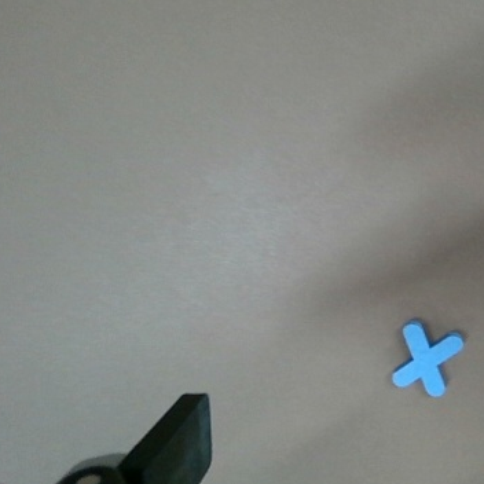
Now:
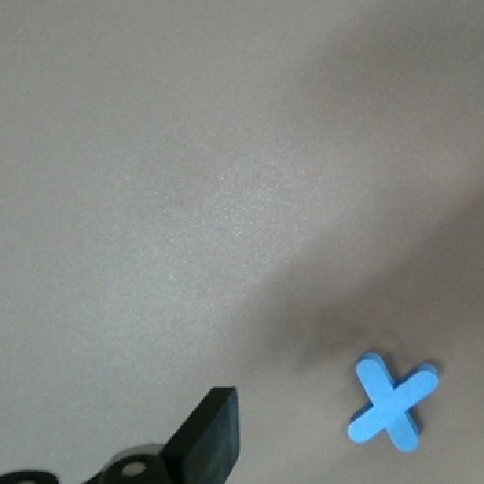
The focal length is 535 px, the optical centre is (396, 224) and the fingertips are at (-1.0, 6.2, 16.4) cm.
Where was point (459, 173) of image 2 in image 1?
out of view
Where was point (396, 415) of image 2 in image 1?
[430, 368]
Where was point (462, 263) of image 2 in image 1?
out of view
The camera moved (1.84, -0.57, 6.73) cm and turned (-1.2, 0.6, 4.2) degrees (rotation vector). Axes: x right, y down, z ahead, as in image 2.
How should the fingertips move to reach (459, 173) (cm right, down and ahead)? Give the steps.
In image 1: out of view, so can't triangulate
Estimated depth ≈ 18.5 cm
Right of the camera = (x − centre x) × depth ÷ focal length = (459 − 396) × 18.5 ÷ 535 = 2.2 cm
Down from the camera = (y − centre y) × depth ÷ focal length = (173 − 224) × 18.5 ÷ 535 = -1.8 cm
Offset = (right, down, depth) − fingertips = (2.2, -1.8, 18.5) − (-1.0, 6.2, 16.4) = (3.2, -8.0, 2.1) cm
If I closed now, would that point be between the fingertips? no
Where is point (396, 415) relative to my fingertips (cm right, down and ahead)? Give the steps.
In image 1: (430, 368)
Lens distortion: small
Without the rotation = (430, 368) rotated by (1.2, -0.6, -4.2) degrees = (434, 353)
Disparity in y = 353 − 415 = -62 px
Pixels from centre = 353 − 224 = 129 px
Depth = (focal length × move down − pixels from centre × move ahead) ÷ disparity = (535 × (-0.57) − 129 × 6.73) ÷ (-62) = (-304.95 − 868.17) ÷ (-62) = -1173.12 ÷ (-62) = 18.9 cm
Right of the camera = (x − centre x) × depth ÷ focal length = (396 − 396) × 18.9 ÷ 535 = 0.0 cm
Down from the camera = (y − centre y) × depth ÷ focal length = (415 − 224) × 18.9 ÷ 535 = 6.7 cm
Offset = (right, down, depth) − fingertips = (0.0, 6.7, 18.9) − (-1.0, 6.2, 16.4) = (1.0, 0.5, 2.5) cm
If I closed now, would that point be between the fingertips? no
